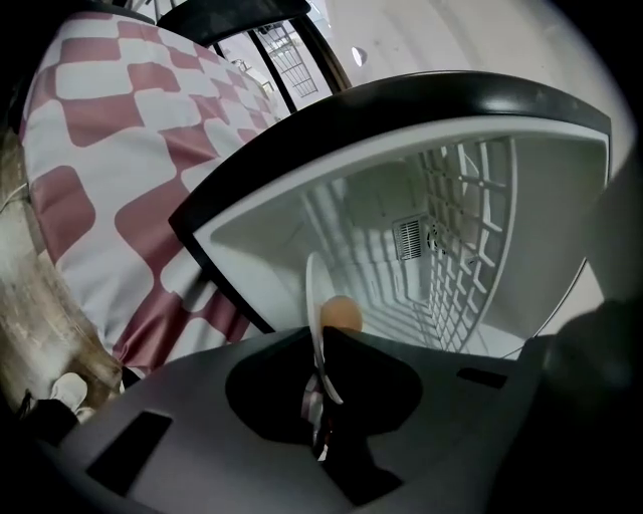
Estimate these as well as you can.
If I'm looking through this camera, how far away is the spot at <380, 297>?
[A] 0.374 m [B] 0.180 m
[A]
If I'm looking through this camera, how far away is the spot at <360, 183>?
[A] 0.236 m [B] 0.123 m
[A]
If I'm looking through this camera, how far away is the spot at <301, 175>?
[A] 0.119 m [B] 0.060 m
[B]
